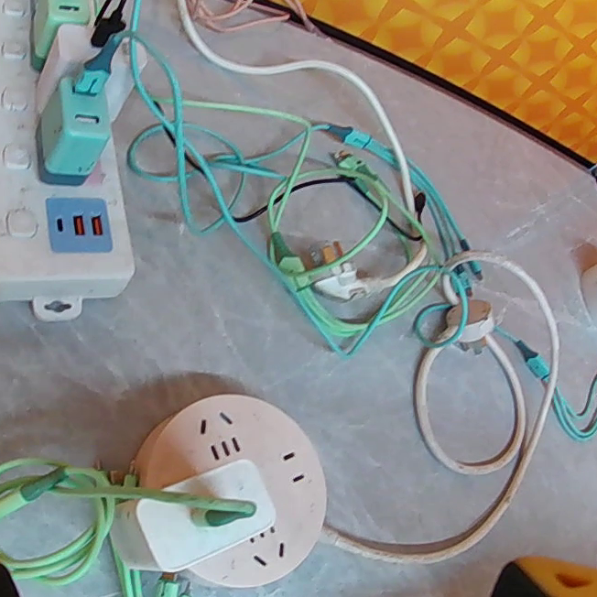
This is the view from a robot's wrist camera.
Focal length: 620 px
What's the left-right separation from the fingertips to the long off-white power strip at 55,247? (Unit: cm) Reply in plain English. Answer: From here, 7.8 cm to the left.
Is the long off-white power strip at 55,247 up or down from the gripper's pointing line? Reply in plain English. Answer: You'd move down.
